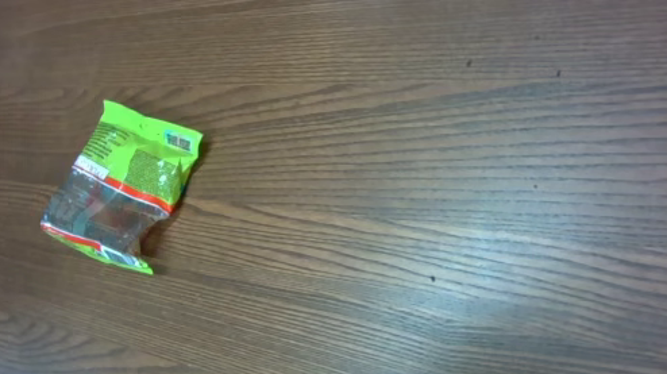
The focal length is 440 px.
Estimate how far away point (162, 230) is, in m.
0.46
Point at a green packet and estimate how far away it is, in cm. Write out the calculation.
Position in the image: (116, 196)
Opposite edges: (92, 256), (147, 118)
Span in the image = √((147 − 92)² + (256 − 118)²) = 149 px
Actual span ≈ 15.5 cm
Depth = focal length × actual span ÷ span in the image = 440 × 15.5 ÷ 149 = 45.8 cm
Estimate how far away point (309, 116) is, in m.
0.41
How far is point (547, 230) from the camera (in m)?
0.33
